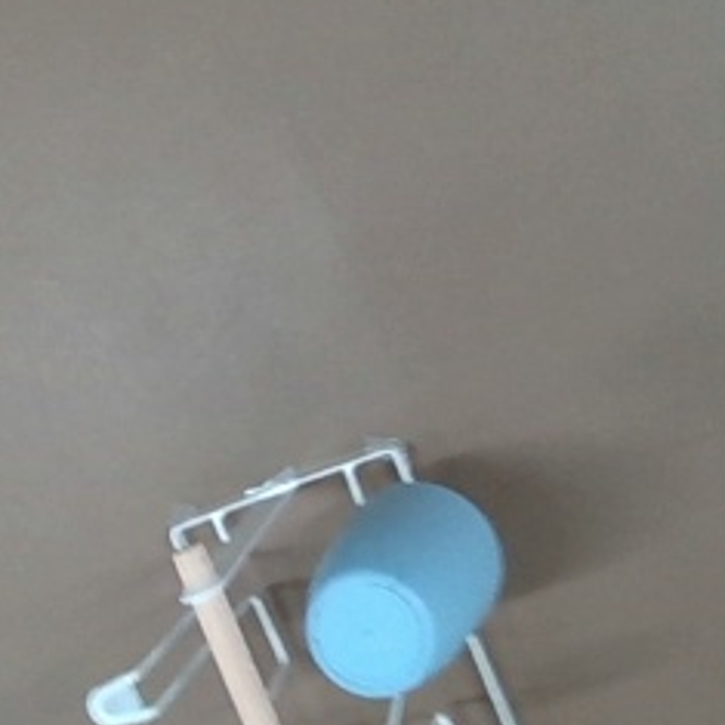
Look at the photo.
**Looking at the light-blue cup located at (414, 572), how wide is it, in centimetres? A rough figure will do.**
6 centimetres.

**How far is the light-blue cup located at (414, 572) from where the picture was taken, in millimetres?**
477 millimetres.

